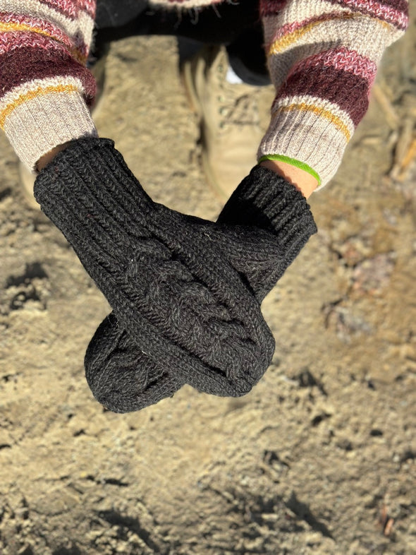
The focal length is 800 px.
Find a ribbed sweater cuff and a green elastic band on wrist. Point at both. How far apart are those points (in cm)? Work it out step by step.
Ribbed sweater cuff: pixel (307, 140), depth ≈ 73.7 cm
Green elastic band on wrist: pixel (292, 164), depth ≈ 75.1 cm
Offset across the image ≈ 2.3 cm
Depth offset = 75.1 - 73.7 = 1.4 cm
Distance = √(offset across the image² + depth offset²) = √(2.3² + 1.4²) = 2.7 cm
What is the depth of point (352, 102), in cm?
75.0
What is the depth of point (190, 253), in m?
0.69
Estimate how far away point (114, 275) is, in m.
0.68
